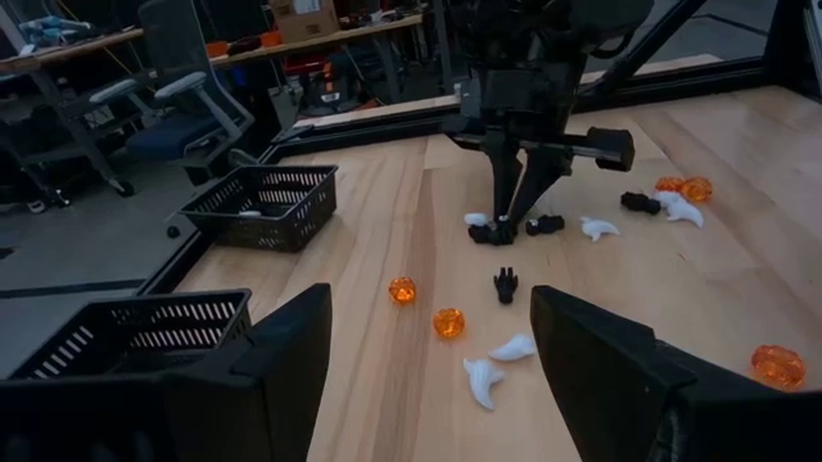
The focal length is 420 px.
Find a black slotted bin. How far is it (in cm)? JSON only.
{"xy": [289, 191], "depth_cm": 51.6}
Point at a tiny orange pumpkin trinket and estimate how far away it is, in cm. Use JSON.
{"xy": [401, 288], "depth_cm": 34.9}
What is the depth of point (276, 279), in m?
0.409
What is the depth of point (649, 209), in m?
0.376
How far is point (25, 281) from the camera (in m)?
2.294
